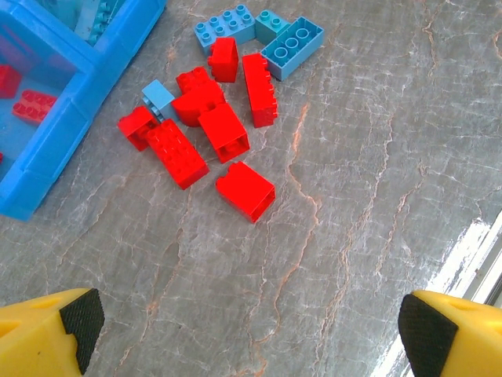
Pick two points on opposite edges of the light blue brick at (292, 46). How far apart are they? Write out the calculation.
Actual size ≈ 3.6 cm
Endpoints: (281, 34), (305, 60)
Size in the image = sqrt((305 - 281)^2 + (60 - 34)^2) = 35 px
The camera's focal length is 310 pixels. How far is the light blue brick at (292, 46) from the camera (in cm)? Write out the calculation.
Distance = focal length * actual size / size in the image = 310 * 3.6 / 35 = 31.9 cm
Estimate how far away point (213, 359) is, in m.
0.242
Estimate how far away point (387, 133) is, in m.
0.290
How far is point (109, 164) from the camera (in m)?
0.312
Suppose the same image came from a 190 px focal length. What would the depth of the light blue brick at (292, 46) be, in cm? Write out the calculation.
Distance = focal length * actual size / size in the image = 190 * 3.6 / 35 = 19.5 cm
